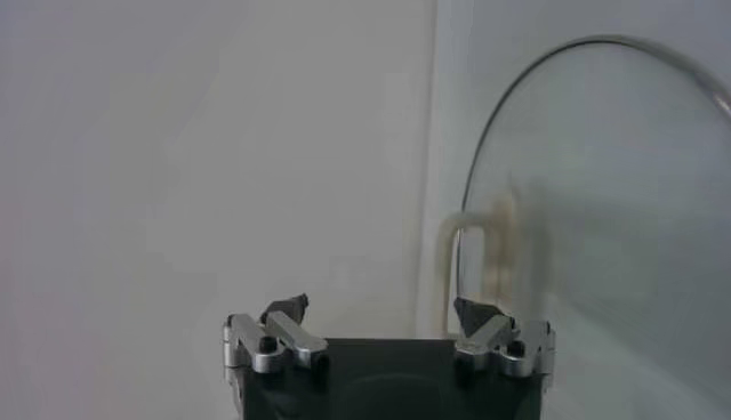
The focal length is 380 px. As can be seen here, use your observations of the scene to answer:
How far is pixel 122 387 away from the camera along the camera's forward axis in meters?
0.571

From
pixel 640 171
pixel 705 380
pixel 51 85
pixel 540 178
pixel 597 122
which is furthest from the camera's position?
pixel 51 85

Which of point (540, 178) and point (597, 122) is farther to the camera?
point (540, 178)

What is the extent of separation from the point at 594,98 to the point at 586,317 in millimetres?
114

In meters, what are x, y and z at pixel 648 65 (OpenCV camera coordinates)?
(0.121, -0.063, 0.160)

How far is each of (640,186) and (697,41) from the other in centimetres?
5.8

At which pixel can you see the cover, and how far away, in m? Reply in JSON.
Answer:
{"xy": [617, 216], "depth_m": 0.176}

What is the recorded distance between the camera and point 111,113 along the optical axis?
505mm

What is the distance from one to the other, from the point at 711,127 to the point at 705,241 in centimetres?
4.2

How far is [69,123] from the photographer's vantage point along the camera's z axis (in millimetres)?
502

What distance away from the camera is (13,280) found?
527mm

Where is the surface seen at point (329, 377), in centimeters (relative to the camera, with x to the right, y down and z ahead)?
(-1.4, 6.3, 14.2)

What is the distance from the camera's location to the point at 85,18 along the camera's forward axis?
1.587 feet

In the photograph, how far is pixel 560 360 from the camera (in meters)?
0.216

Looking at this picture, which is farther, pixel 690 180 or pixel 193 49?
pixel 193 49

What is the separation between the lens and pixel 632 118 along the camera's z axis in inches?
6.59

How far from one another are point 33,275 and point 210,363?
0.910ft

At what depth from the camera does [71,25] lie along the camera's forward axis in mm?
484
